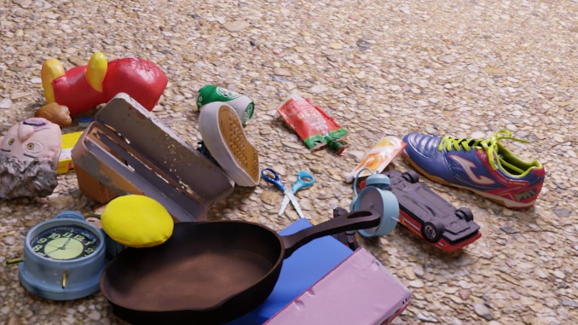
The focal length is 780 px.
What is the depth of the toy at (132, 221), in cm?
101.8
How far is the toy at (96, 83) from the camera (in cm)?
135.2
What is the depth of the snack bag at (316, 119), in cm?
139.0
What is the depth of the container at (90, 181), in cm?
115.8
